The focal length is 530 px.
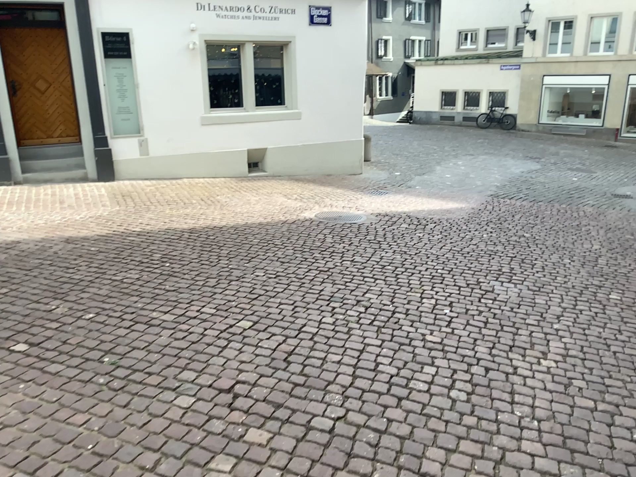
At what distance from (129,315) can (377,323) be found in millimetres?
1736

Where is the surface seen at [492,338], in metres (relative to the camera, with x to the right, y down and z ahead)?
(1.22, 0.67, 3.58)

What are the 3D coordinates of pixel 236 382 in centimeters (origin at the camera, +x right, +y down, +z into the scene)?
(-41, 77, 284)

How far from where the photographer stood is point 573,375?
10.2 ft

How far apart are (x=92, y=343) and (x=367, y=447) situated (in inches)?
71.9

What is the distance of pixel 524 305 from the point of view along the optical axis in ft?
13.9

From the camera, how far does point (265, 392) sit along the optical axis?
9.06ft

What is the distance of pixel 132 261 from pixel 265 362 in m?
2.41

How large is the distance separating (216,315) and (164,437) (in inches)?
56.5

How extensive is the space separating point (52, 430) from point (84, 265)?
8.63 ft

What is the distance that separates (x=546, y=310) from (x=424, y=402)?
1913 millimetres

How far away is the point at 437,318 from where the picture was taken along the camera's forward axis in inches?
153

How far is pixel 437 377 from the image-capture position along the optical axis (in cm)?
299

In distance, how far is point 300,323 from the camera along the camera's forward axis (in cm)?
367

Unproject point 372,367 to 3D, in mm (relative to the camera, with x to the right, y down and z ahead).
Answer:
(351, 753, 3080)

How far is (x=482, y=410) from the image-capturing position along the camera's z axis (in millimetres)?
2701

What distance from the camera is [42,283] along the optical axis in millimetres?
4250

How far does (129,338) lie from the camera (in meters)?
3.31
